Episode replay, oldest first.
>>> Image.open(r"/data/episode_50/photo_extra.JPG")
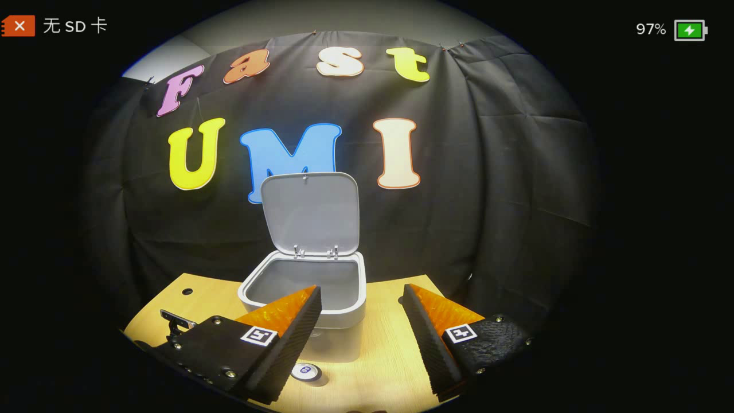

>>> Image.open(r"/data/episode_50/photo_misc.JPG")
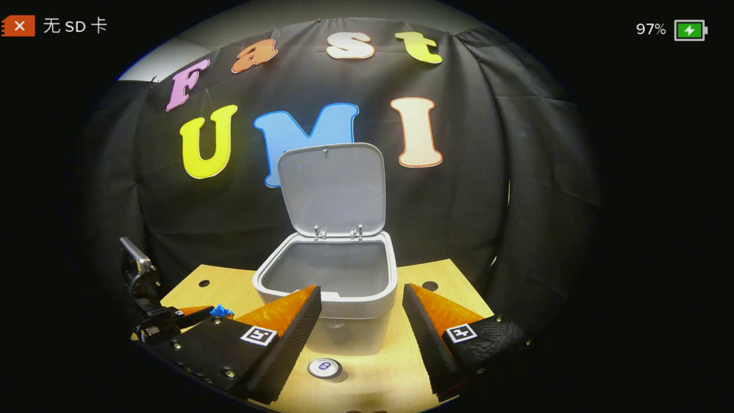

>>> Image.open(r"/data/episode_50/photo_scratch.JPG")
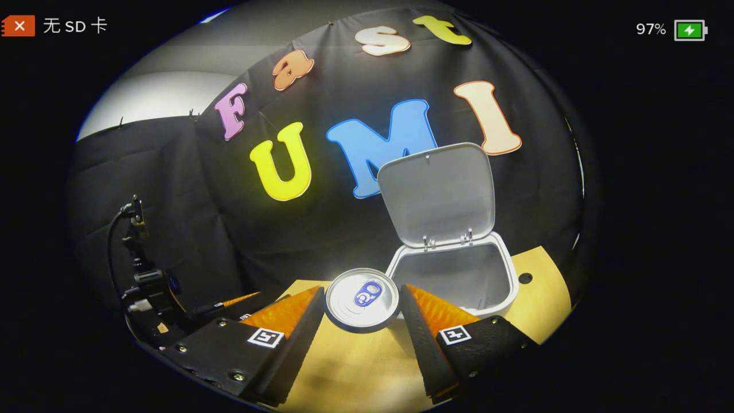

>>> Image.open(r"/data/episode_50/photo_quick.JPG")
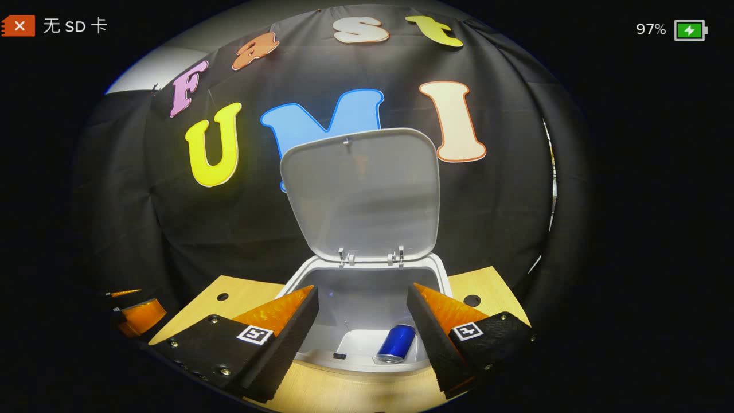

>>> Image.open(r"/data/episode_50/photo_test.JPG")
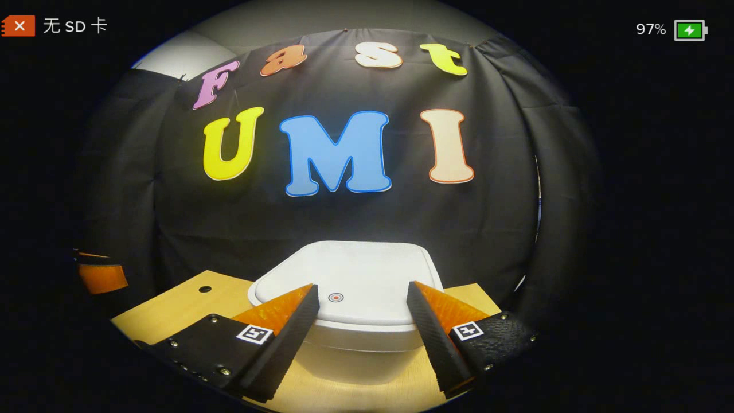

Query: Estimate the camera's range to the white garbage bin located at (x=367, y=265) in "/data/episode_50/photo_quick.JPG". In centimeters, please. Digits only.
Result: 25.9
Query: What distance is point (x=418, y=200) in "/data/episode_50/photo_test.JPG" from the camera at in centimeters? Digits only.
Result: 54.7
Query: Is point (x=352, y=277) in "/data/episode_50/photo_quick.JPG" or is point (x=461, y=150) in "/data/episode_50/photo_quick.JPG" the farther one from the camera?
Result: point (x=461, y=150) in "/data/episode_50/photo_quick.JPG"
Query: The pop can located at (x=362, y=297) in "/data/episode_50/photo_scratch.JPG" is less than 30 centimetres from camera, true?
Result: Yes.
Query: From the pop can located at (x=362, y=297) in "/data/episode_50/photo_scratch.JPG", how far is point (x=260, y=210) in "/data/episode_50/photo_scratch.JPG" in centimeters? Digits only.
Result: 74.0
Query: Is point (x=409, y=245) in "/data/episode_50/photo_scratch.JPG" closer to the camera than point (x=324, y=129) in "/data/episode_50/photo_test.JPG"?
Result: Yes.
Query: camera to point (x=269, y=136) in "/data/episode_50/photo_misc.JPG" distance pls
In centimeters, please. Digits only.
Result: 49.6
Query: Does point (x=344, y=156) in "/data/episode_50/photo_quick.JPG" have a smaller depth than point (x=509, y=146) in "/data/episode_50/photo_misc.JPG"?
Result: Yes.
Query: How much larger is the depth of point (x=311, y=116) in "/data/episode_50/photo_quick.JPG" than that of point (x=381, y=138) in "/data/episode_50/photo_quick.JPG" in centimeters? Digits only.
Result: 23.3
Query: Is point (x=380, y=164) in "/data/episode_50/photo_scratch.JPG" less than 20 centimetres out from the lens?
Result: No.
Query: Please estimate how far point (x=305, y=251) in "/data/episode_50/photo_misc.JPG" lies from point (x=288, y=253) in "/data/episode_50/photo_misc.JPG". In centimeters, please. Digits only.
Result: 4.5
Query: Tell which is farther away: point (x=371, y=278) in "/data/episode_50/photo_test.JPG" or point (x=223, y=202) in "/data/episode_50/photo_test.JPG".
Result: point (x=223, y=202) in "/data/episode_50/photo_test.JPG"
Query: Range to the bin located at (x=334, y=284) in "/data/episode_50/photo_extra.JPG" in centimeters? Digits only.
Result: 39.9
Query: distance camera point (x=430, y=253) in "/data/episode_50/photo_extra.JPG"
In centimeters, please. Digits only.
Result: 72.6
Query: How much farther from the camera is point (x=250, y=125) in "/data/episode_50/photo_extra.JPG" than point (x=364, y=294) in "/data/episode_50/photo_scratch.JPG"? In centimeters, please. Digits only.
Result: 34.6
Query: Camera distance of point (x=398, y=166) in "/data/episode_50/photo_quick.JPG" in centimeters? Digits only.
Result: 19.6
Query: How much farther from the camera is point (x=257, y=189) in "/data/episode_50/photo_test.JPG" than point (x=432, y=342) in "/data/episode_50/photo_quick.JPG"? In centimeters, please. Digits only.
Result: 45.2
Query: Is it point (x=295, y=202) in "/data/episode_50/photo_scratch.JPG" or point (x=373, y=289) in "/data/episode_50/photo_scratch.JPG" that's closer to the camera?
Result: point (x=373, y=289) in "/data/episode_50/photo_scratch.JPG"
